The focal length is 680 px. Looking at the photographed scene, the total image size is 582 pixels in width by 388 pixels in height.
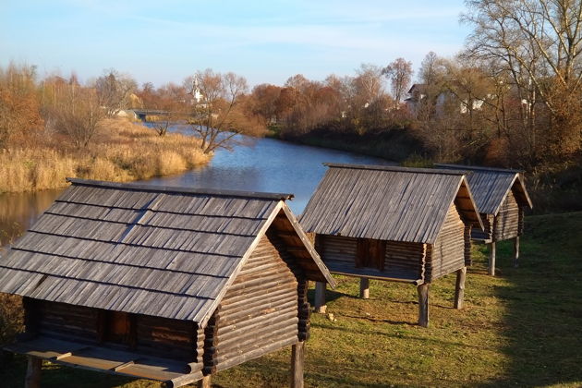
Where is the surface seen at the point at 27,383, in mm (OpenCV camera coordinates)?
(-4102, 2953, 10531)

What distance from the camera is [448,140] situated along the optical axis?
5016 centimetres

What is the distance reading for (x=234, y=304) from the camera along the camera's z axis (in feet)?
31.1

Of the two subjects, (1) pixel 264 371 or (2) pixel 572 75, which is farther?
(2) pixel 572 75

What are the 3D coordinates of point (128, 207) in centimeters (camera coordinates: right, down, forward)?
(-250, 21, 1042)

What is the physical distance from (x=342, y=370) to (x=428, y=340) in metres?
3.03

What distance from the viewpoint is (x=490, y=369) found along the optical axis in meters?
13.2

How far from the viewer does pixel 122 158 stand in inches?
1550

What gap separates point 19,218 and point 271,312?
20.4 m

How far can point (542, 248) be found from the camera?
86.8 ft

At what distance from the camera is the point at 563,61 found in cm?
4144

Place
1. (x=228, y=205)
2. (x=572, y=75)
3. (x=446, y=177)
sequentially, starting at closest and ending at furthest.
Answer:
1. (x=228, y=205)
2. (x=446, y=177)
3. (x=572, y=75)

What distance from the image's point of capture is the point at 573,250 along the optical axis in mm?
25109

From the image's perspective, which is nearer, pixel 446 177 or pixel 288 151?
pixel 446 177

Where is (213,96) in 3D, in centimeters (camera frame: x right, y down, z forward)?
(-643, -813, 5647)

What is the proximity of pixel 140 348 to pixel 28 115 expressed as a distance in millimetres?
33201

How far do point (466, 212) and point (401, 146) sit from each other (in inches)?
1777

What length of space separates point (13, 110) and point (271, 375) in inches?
1232

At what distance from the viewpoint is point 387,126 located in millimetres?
68812

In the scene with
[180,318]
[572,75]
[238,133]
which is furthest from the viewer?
[238,133]

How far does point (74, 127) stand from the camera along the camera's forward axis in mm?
41938

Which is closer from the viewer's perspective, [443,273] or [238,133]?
[443,273]

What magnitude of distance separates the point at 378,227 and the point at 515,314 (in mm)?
4848
